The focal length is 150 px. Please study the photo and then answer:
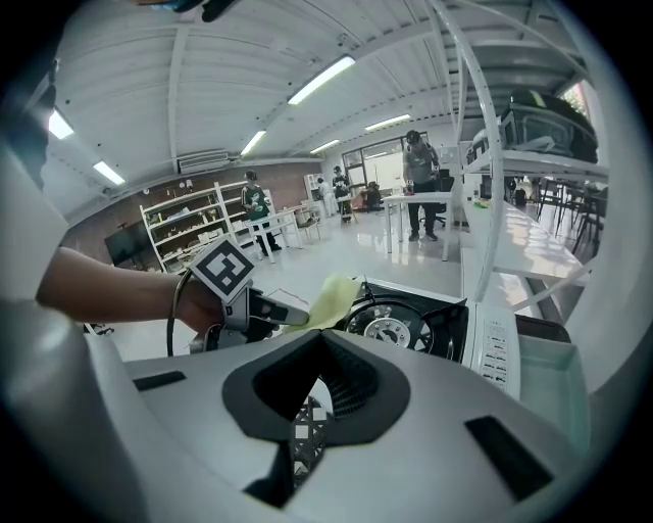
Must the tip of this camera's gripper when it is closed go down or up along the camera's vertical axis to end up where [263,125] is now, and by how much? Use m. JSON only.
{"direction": "up", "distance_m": 2.930}

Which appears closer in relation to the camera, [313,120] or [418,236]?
[418,236]

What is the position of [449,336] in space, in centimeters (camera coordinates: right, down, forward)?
(18.0, 11.4, 16.7)

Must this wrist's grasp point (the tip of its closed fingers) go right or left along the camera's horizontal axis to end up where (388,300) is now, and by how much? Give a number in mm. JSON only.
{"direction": "right", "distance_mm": 126}

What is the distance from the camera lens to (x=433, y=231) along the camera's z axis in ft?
7.277

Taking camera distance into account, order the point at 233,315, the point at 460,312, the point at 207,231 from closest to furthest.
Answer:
the point at 233,315, the point at 460,312, the point at 207,231

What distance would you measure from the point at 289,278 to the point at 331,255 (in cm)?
78.2

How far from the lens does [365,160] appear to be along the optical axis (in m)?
4.623

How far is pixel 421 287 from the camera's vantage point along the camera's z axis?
129.6 cm

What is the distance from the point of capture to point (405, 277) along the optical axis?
59.27 inches

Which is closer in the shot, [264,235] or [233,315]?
[233,315]

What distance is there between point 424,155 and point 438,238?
126.0 cm

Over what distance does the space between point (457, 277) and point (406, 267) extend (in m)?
0.568

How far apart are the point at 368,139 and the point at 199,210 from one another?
5547 mm

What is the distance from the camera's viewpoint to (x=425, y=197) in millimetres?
1506

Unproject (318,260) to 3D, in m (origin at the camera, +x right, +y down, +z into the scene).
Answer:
(-0.062, 0.076, 2.396)

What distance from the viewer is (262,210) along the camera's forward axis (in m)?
2.844

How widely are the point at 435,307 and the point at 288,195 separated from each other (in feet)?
17.950

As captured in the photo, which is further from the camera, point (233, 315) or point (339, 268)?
point (339, 268)

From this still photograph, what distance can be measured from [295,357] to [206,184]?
4979mm

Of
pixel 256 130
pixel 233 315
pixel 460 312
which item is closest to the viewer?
pixel 233 315

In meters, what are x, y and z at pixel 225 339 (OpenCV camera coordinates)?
(-0.125, 0.108, 0.165)

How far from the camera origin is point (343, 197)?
4.185 m

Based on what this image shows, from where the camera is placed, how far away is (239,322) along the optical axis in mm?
167

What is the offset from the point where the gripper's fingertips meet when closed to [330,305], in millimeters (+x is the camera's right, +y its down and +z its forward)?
(19, 31, 146)

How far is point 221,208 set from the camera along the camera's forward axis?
3666 millimetres

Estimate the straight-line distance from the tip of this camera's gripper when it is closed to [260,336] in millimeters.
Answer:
141
